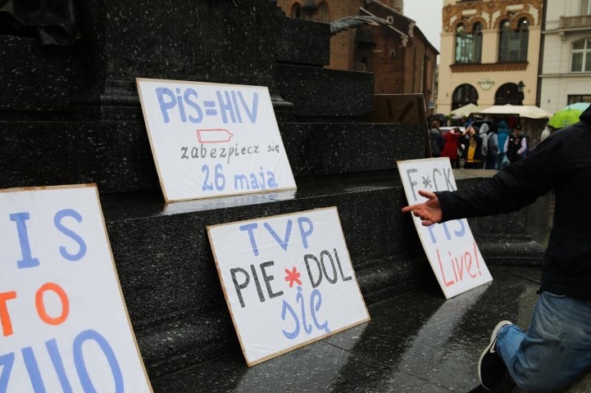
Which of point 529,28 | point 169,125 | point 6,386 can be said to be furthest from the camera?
point 529,28

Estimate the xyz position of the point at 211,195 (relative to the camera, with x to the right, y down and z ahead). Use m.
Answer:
(-0.48, -0.01, 3.33)

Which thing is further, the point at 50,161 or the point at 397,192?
the point at 397,192

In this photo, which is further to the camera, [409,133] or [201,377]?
[409,133]

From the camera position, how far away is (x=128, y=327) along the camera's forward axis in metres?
2.33

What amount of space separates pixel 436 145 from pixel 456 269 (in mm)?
11329

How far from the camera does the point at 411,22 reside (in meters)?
49.4

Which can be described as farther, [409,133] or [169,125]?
[409,133]

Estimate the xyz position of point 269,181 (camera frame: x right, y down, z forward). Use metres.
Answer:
(-0.17, -0.10, 3.72)

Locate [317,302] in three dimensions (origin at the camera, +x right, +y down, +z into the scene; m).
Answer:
(0.12, 0.58, 3.12)

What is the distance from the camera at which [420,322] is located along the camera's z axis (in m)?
3.43

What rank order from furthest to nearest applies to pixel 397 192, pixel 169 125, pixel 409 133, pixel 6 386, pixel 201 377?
pixel 409 133 → pixel 397 192 → pixel 169 125 → pixel 201 377 → pixel 6 386

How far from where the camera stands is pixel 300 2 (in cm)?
4281

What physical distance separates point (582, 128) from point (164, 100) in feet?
7.44

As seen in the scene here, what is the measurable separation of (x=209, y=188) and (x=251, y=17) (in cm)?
149

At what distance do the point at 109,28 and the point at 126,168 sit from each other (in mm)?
839

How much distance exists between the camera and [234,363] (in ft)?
9.01

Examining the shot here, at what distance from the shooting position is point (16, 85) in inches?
128

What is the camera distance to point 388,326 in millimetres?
3322

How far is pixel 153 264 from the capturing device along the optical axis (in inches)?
103

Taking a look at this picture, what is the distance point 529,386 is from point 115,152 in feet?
7.84

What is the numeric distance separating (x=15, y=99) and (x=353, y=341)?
7.58ft

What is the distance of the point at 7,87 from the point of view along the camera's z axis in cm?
322
